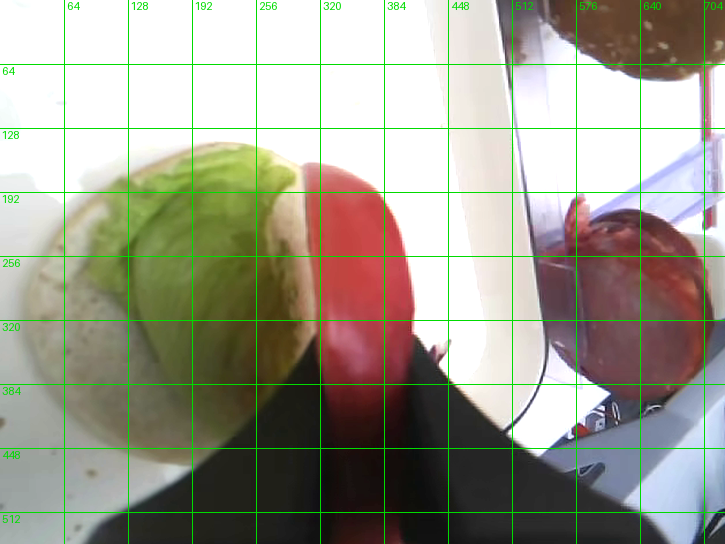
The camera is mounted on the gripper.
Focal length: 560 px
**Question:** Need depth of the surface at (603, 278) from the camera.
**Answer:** 21.1 centimetres

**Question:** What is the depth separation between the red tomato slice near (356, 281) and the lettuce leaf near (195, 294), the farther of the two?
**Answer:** 3.4 centimetres

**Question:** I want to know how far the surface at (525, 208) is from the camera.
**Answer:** 20.3 centimetres

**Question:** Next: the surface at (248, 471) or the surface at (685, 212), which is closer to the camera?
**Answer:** the surface at (248, 471)

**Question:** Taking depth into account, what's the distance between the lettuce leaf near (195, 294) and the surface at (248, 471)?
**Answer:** 6.9 centimetres

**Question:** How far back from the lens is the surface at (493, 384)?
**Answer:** 23.6 centimetres

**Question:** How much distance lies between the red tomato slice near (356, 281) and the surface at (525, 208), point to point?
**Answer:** 12.4 centimetres

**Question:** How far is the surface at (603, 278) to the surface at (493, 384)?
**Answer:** 6.1 centimetres

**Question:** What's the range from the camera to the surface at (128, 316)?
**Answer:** 14.1 centimetres

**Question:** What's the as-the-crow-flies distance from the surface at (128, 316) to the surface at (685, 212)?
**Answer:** 28.8 centimetres

